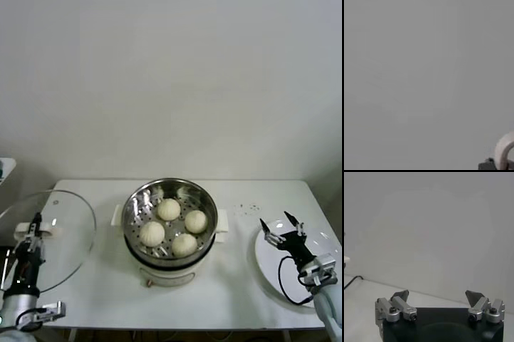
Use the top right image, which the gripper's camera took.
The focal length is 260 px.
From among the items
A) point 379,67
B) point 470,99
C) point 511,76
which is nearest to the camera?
point 511,76

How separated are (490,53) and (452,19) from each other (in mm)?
123

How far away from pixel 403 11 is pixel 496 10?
0.226m

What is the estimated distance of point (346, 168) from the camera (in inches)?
31.95

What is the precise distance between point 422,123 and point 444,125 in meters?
0.061

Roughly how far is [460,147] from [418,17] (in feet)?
1.150

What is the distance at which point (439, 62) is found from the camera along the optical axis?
2.215 ft

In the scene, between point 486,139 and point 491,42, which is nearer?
point 491,42

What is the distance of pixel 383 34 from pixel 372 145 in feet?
1.005

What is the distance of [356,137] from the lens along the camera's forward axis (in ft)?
2.578

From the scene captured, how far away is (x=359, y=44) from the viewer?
2.402ft

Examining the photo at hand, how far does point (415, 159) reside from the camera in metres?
0.748

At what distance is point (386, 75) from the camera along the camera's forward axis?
2.375ft

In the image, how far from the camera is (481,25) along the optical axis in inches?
24.49

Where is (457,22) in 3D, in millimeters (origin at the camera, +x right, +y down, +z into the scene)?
(70, -150, 641)

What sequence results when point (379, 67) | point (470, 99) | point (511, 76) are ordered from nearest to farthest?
1. point (511, 76)
2. point (470, 99)
3. point (379, 67)

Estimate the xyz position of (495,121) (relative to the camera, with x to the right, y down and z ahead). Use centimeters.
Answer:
(17.1, 9.3, 65.4)

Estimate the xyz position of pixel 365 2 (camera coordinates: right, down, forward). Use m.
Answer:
(-0.150, -0.200, 0.705)

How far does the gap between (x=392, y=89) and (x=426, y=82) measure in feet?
0.310

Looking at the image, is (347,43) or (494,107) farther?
(347,43)

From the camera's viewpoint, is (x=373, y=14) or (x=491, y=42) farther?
(x=373, y=14)

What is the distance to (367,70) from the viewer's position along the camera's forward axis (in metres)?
0.736

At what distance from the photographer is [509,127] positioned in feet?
2.110
